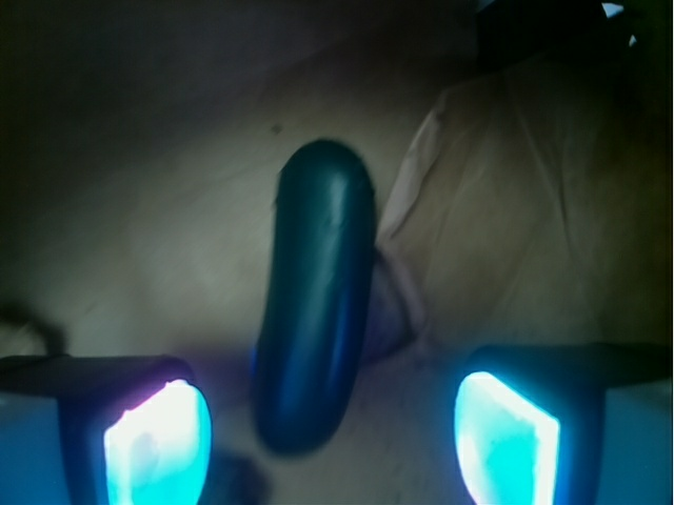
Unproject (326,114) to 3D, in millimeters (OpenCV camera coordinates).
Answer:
(2, -39, 94)

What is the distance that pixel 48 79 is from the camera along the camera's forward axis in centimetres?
7.4

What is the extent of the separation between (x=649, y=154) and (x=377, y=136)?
6.9 centimetres

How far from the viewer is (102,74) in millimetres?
78

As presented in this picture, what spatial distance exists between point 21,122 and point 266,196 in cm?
6.3

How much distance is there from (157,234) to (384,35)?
81 mm

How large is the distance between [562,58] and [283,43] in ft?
0.227

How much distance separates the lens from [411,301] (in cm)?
9.3

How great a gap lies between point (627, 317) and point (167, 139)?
0.138 meters

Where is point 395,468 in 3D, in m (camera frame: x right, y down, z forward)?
(0.021, 0.060, 0.096)

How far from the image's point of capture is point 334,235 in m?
0.076

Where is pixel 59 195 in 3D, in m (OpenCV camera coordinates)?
(-0.071, -0.017, 0.091)

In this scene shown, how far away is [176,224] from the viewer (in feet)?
0.312

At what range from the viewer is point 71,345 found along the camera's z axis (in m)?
0.094

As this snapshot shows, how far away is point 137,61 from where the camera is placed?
0.077 meters

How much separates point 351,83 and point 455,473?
0.374 ft

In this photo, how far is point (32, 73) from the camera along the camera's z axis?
7.1 centimetres

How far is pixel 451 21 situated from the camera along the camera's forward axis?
0.279ft
